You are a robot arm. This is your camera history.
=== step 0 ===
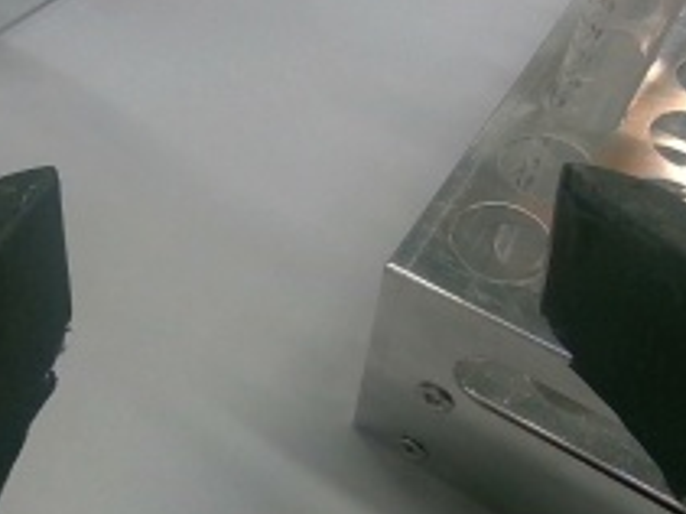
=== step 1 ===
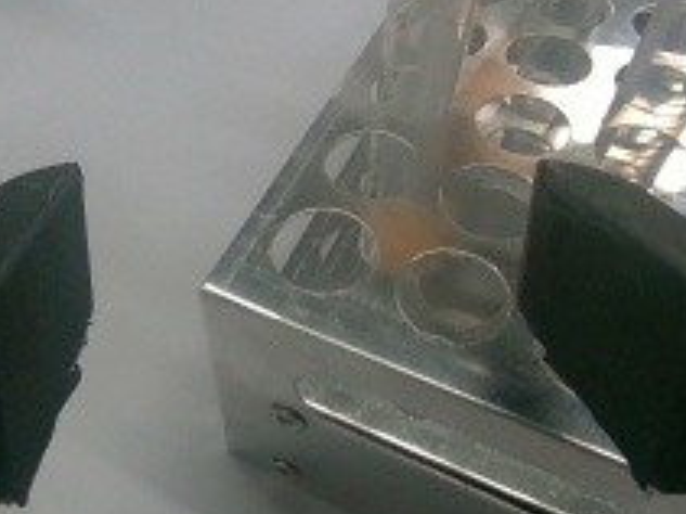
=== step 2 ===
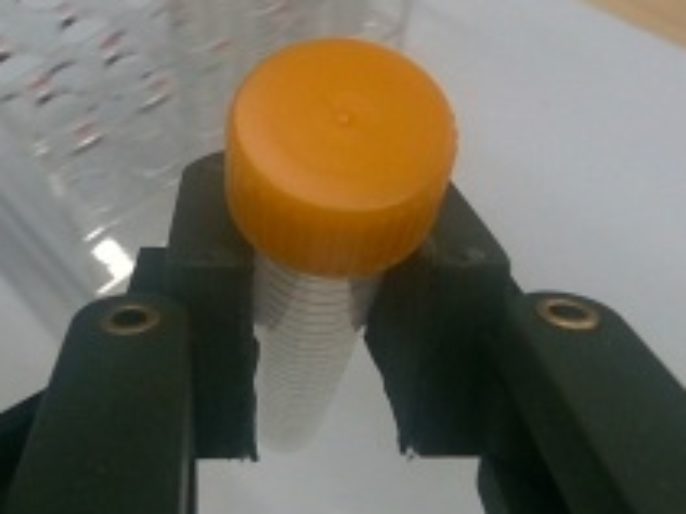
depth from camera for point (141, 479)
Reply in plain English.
The distance from the camera to point (141, 479) is 5.2 cm.
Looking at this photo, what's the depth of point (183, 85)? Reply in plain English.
Seen from the camera, point (183, 85) lies at a depth of 20.0 cm.
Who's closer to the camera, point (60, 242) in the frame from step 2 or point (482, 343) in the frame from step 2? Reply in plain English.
Between point (482, 343) in the frame from step 2 and point (60, 242) in the frame from step 2, the nearer to the camera turns out to be point (482, 343) in the frame from step 2.
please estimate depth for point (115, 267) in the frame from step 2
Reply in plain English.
The camera's distance to point (115, 267) in the frame from step 2 comes out to 23.6 cm.
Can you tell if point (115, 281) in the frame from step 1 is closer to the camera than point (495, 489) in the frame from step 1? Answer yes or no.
No.
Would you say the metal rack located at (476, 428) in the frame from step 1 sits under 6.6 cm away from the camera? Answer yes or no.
No.
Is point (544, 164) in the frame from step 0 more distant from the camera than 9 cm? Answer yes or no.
Yes.
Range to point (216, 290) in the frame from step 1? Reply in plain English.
Point (216, 290) in the frame from step 1 has a depth from the camera of 12.2 cm.
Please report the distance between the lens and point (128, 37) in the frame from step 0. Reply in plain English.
Relative to the camera, point (128, 37) in the frame from step 0 sits at a depth of 28.3 cm.
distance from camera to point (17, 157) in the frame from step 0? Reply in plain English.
Point (17, 157) in the frame from step 0 lies at roughly 24.0 cm from the camera.
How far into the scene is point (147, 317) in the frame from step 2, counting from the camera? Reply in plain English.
The range from the camera to point (147, 317) in the frame from step 2 is 7.3 cm.
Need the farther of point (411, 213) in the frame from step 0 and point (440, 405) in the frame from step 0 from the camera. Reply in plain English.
Of the two, point (411, 213) in the frame from step 0 and point (440, 405) in the frame from step 0, the farther is point (411, 213) in the frame from step 0.
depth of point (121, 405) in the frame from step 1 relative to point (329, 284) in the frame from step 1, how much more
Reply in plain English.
Point (121, 405) in the frame from step 1 is more remote from the camera than point (329, 284) in the frame from step 1 by 6.2 cm.
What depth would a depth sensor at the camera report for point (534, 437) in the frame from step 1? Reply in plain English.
Measured from the camera, point (534, 437) in the frame from step 1 is 11.1 cm away.
